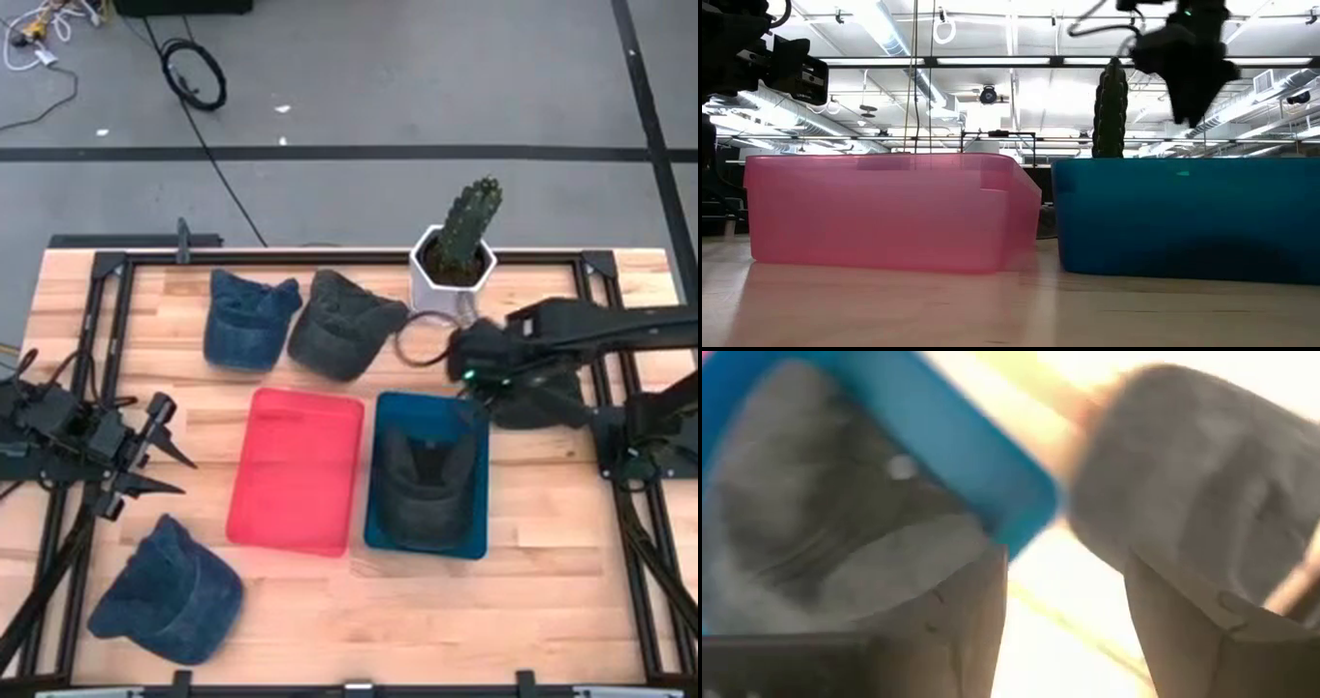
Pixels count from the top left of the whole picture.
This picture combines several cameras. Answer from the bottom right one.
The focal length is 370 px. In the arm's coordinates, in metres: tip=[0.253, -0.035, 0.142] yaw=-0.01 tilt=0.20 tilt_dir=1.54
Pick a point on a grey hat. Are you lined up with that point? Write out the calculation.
Grey hat: at (1219, 494)
Spot straight below the gripper: (1051, 497)
Gap right in the image ~ 0.114 m
Gap up in the image ~ -0.001 m
Image right, in the arm's axes = (cos(yaw), sin(yaw)) = (cos(-0.01), sin(-0.01)) = (1.000, -0.010)
Image up, in the arm's axes = (-sin(yaw), cos(yaw)) = (0.010, 1.000)
Move = gap right * image right + gap up * image up = 0.114 * (1.000, -0.010) + (-0.001) * (0.010, 1.000) = (0.114, -0.002) m
Target = tip + move = (0.253, -0.035) + (0.114, -0.002) = (0.367, -0.037) m
Length of the move = sqrt(0.114**2 + (-0.002)**2) = 0.114 m
Lined up (within 0.02 m)? 0.114 >= 0.02, so no
